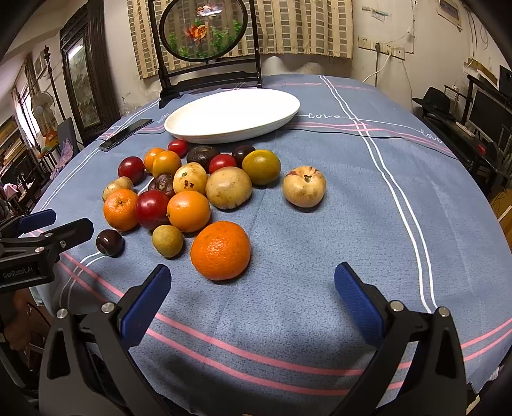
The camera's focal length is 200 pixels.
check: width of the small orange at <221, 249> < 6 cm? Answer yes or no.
yes
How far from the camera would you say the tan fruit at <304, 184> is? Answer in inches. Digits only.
6.7
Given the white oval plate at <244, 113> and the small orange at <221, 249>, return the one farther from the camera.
white oval plate
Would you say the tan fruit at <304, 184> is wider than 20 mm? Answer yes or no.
yes
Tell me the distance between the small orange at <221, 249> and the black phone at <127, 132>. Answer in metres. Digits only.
0.476
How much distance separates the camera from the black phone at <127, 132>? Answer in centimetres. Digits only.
40.7
